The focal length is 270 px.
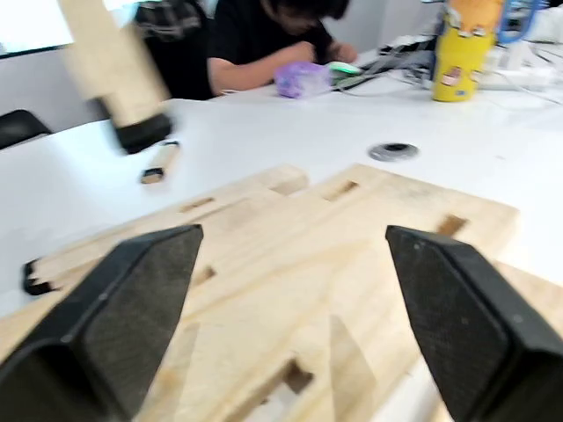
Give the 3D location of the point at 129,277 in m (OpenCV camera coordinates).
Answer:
(-0.036, 0.012, 0.062)

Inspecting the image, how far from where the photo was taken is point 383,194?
0.689ft

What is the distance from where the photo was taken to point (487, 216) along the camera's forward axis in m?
0.172

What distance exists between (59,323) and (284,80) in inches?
29.17

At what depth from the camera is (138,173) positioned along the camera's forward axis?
0.374 metres

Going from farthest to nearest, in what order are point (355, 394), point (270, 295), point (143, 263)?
1. point (270, 295)
2. point (355, 394)
3. point (143, 263)

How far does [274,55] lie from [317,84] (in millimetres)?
261

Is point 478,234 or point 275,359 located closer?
point 275,359

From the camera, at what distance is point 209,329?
0.432 ft

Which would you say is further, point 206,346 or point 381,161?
point 381,161

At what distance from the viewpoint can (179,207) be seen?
0.786 feet

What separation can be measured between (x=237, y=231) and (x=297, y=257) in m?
0.055

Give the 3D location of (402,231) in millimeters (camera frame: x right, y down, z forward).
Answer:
(37, 3, 85)

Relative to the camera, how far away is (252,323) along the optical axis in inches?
5.17

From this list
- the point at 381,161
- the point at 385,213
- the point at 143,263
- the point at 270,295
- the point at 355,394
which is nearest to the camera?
the point at 143,263

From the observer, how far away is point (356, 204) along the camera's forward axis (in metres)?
0.204

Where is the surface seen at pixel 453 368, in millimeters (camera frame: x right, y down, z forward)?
(39, 33, 61)

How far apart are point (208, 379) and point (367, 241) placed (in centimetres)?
11.5

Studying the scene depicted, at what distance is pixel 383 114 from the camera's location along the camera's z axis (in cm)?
46.4

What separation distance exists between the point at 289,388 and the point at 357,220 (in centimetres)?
11.5

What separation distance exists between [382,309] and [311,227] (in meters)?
0.076

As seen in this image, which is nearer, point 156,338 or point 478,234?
point 156,338

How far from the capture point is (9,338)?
14.4 centimetres
